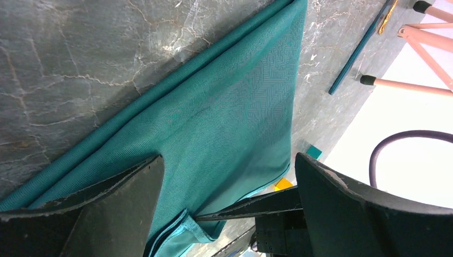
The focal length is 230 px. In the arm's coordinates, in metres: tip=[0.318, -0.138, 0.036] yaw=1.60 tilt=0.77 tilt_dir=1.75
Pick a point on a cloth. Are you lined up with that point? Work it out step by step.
Cloth: pixel (210, 120)
Going straight down, the gripper lands at: (198, 134)
Gap right in the image ~ 0.011 m
Gap up in the image ~ 0.007 m
Image right, in the arm's axes = (cos(yaw), sin(yaw)) = (cos(1.60), sin(1.60)) = (-0.029, 1.000)
Image up, in the arm's axes = (-sin(yaw), cos(yaw)) = (-1.000, -0.029)
Move = gap right * image right + gap up * image up = 0.011 * (-0.029, 1.000) + 0.007 * (-1.000, -0.029) = (-0.007, 0.011) m
Target = tip + move = (0.318, -0.138) + (-0.007, 0.011) = (0.311, -0.127) m
Length of the move = sqrt((-0.007)**2 + 0.011**2) = 0.013 m
Lined up (within 0.02 m)? 0.013 < 0.02, so yes
